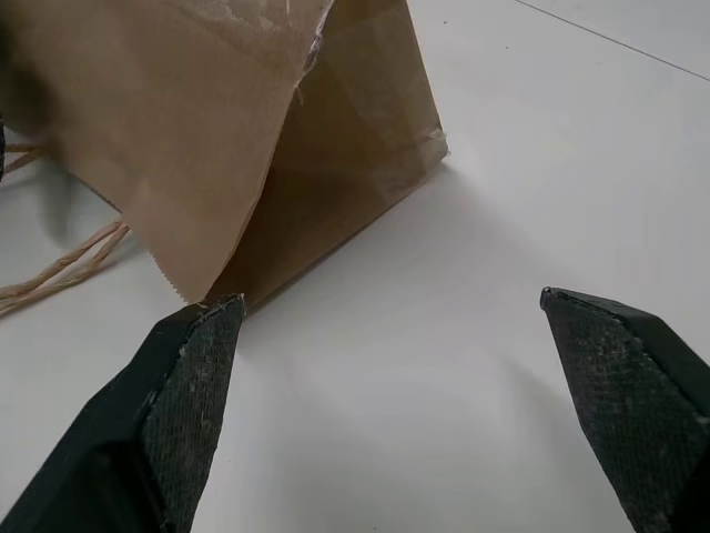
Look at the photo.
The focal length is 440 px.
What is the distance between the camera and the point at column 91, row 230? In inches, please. 7.4 in
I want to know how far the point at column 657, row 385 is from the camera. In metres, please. 0.065 m
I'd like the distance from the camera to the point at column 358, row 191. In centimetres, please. 18.6 cm
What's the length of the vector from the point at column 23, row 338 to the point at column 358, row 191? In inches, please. 5.5 in
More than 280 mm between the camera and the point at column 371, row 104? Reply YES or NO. NO
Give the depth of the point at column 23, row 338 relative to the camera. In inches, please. 6.2 in
